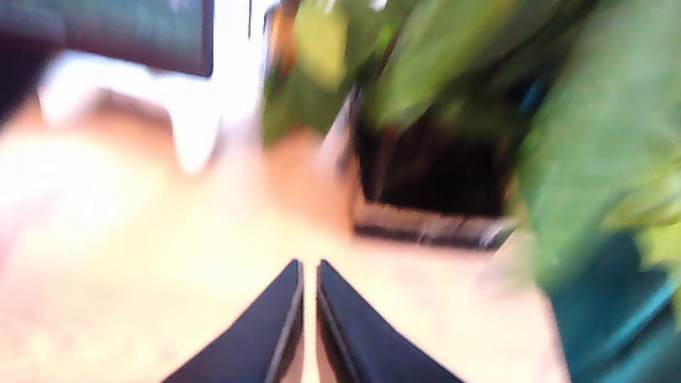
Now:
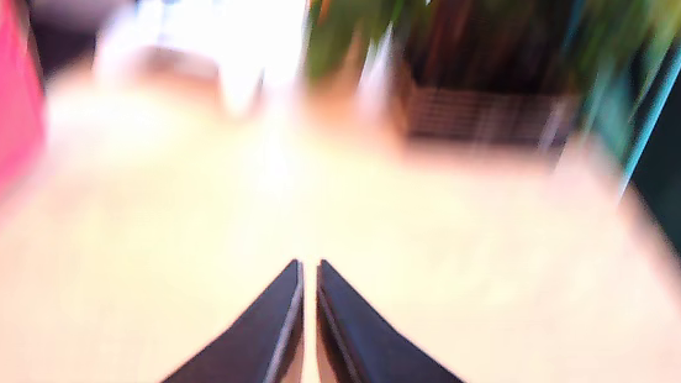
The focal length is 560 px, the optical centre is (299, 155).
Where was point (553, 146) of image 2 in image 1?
[490, 245]
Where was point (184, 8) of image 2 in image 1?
hidden
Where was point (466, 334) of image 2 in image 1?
out of view
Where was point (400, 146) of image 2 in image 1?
[347, 234]
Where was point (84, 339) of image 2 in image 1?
out of view
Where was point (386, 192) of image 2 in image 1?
hidden
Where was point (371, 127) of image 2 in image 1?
[322, 208]
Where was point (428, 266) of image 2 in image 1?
out of view
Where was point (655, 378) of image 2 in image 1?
out of view
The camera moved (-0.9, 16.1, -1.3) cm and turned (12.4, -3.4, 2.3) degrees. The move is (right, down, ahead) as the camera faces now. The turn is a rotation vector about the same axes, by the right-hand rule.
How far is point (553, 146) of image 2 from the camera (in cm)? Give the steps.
Same point in image 1: (490, 245)
Lens distortion: small
Without the rotation = (490, 245) rotated by (-12.4, 3.4, -2.3) degrees = (547, 370)
Disparity in y = 370 - 146 = 224 px
Pixels from centre = 370 - 155 = 215 px
Depth = (focal length × move down - pixels from centre × move ahead) / disparity = (560 × 16.1 - 215 × (-1.3)) / 224 = (9016 - (-279.5)) / 224 = 9295.5 / 224 = 41.5 cm
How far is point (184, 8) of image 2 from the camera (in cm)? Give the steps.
Same point in image 1: hidden, so can't triangulate
Depth ≈ 51.7 cm
